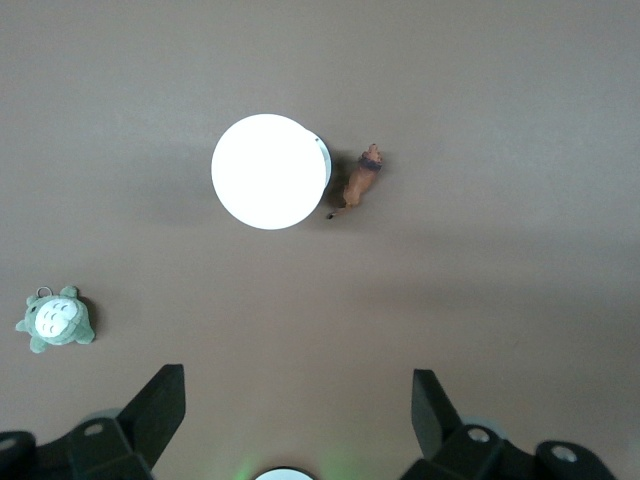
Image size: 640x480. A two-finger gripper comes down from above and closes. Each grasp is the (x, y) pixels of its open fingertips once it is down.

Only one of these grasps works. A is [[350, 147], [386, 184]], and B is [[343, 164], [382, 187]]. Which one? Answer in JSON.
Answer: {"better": "A", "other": "blocked"}

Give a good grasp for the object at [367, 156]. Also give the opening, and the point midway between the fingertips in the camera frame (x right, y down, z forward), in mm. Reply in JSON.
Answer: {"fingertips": [[346, 163], [385, 175]], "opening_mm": 59, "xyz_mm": [63, -109, 564]}

